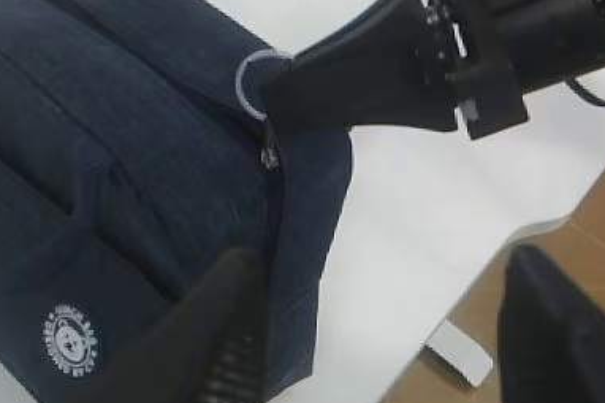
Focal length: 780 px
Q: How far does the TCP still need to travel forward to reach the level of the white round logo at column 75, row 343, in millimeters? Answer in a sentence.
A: Moving straight along its axis, the tool tip reaches the level of the white round logo at column 75, row 343 after 189 millimeters.
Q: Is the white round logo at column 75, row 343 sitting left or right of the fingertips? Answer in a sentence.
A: Relative to the gripper, the white round logo at column 75, row 343 is on the left.
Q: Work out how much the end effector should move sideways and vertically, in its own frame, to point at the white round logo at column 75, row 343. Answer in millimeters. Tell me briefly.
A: The gripper should go 136 millimeters left and 158 millimeters down.
